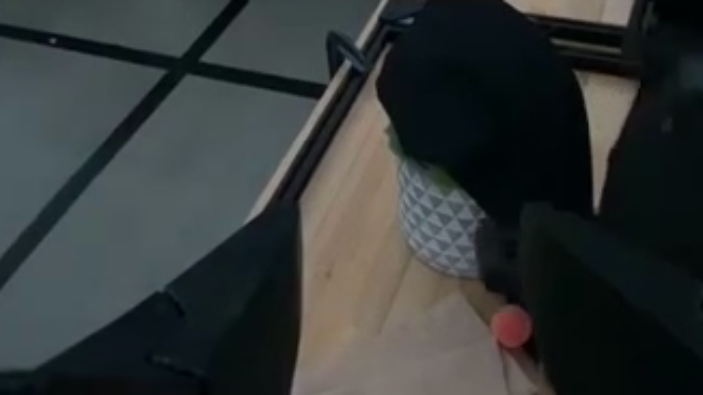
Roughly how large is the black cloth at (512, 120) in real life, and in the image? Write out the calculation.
True size ≈ 18.8 cm
Edge pixels: (401, 37), (591, 180)
Size in the image = √((591 − 401)² + (180 − 37)²) = 238 px
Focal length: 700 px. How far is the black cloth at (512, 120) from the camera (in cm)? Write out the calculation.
Distance from the camera = focal length × true size ÷ size in the image = 700 × 18.8 ÷ 238 = 55.3 cm
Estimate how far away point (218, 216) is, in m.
1.86
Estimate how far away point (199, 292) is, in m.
0.07
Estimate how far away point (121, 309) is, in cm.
166.5
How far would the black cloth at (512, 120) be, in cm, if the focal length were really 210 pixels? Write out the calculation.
Distance from the camera = focal length × true size ÷ size in the image = 210 × 18.8 ÷ 238 = 16.6 cm
